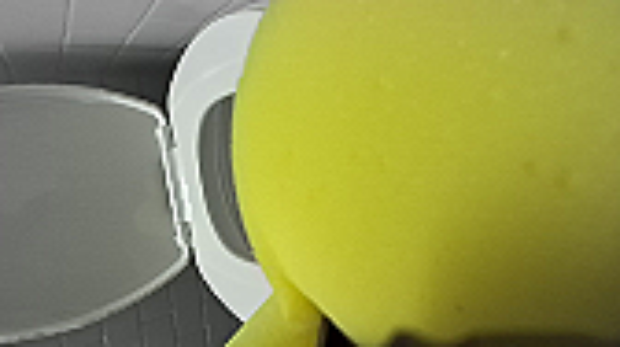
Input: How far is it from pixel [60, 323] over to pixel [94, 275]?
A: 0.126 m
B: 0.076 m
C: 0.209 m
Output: B
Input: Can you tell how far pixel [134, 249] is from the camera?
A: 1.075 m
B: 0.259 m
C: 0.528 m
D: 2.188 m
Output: C
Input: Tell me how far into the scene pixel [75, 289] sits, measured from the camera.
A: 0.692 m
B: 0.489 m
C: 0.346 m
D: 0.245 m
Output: B
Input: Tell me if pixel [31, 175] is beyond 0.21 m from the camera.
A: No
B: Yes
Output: B
